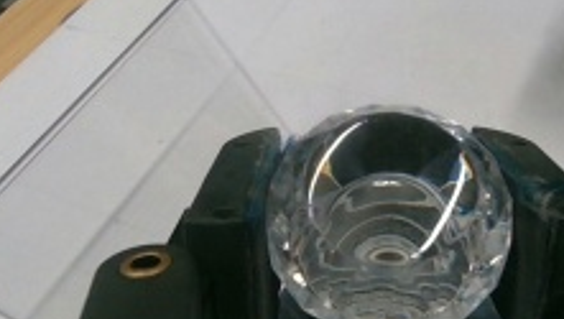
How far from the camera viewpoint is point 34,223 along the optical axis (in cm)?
19.9

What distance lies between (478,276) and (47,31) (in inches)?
16.62

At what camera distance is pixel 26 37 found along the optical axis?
1.459 feet

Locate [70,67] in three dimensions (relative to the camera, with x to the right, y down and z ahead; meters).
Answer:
(-0.136, -0.059, 0.385)

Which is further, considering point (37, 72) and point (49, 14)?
point (49, 14)

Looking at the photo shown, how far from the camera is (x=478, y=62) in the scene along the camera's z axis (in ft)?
0.999

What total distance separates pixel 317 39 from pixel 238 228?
0.282 meters

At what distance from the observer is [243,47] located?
360 millimetres

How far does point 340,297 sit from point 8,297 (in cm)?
15.0

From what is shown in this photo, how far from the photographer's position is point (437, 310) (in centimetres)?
8.5

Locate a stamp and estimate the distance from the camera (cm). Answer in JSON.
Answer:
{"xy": [386, 223], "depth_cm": 9.5}

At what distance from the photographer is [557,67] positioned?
0.289m

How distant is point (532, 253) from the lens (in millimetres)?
82

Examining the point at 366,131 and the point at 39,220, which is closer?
the point at 366,131

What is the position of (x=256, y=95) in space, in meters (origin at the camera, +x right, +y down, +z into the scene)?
(-0.011, -0.029, 0.267)

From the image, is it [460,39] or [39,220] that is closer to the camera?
[39,220]

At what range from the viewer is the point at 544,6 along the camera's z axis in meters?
0.321
